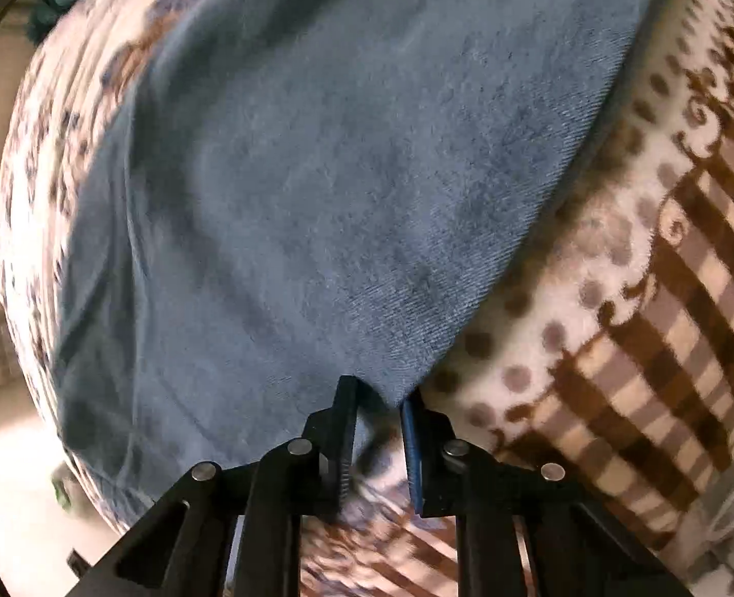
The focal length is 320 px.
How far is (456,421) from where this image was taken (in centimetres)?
10.1

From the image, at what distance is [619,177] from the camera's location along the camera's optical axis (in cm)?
6.7

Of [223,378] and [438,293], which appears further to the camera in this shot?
[223,378]

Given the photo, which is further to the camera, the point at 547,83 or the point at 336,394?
the point at 336,394

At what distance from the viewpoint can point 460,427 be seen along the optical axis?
10.0 centimetres

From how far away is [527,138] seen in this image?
7.0 centimetres

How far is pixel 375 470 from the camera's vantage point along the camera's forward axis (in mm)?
123

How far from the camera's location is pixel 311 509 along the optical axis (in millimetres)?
62

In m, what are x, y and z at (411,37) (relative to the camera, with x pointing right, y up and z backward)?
(0.014, 0.089, -0.080)

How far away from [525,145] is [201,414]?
0.203m

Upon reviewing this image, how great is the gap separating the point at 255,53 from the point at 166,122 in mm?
75

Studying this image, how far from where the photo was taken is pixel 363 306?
0.103 meters

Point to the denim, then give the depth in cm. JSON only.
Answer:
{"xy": [392, 383], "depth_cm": 10.2}

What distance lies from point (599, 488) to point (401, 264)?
0.109 meters

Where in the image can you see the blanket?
(689, 286)

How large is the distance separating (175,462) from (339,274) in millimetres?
213

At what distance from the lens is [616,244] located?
0.070 meters

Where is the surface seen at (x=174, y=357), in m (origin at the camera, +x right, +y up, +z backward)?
(-0.120, -0.036, -0.168)

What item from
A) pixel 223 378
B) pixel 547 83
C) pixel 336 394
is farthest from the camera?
pixel 223 378
